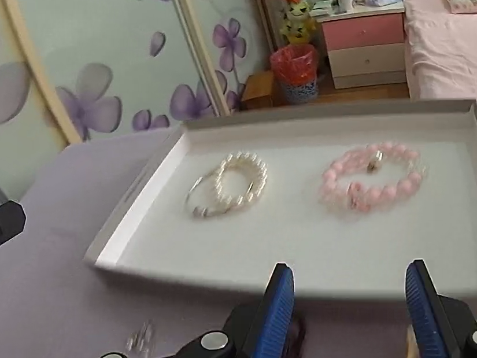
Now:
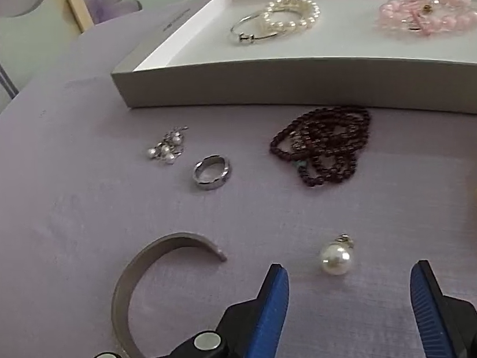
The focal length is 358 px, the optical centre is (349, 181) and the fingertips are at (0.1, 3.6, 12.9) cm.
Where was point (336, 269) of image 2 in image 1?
out of view
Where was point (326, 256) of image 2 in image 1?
out of view
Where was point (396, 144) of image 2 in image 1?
[329, 355]
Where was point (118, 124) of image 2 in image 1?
[100, 301]
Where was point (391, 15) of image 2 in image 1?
[333, 184]
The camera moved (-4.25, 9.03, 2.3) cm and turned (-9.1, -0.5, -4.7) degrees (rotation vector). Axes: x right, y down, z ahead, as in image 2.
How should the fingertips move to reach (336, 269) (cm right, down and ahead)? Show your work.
In image 1: out of view, so can't triangulate
Depth by eye ≈ 13.5 cm
Right of the camera = (x - centre x) × depth / focal length = (336 - 349) × 13.5 / 358 = -0.5 cm
Down from the camera = (y - centre y) × depth / focal length = (269 - 181) × 13.5 / 358 = 3.3 cm
Offset = (right, down, depth) - fingertips = (-0.5, 3.3, 13.5) - (0.1, 3.6, 12.9) = (-0.6, -0.3, 0.6) cm
Would the fingertips close on that exact spot? maybe
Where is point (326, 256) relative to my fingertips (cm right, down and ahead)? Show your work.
In image 1: out of view, so can't triangulate
Depth by eye ≈ 13.5 cm
Right of the camera = (x - centre x) × depth / focal length = (326 - 349) × 13.5 / 358 = -0.9 cm
Down from the camera = (y - centre y) × depth / focal length = (256 - 181) × 13.5 / 358 = 2.8 cm
Offset = (right, down, depth) - fingertips = (-0.9, 2.8, 13.5) - (0.1, 3.6, 12.9) = (-1.0, -0.8, 0.6) cm
Would the fingertips close on that exact spot? maybe
